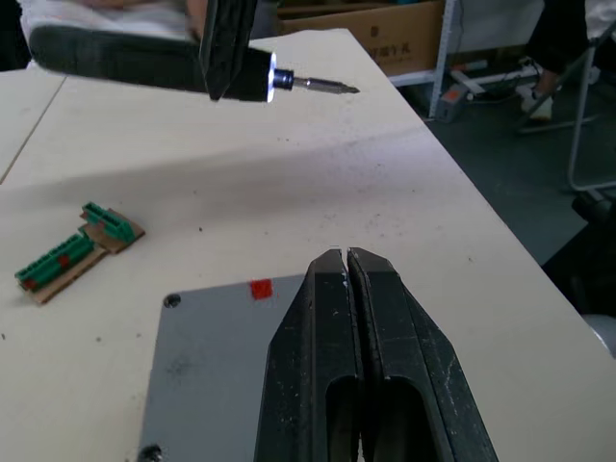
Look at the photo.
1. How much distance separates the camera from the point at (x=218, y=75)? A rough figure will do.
about 214 millimetres
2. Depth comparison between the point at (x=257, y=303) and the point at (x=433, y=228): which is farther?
the point at (x=433, y=228)
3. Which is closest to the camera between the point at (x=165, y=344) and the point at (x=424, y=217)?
the point at (x=165, y=344)
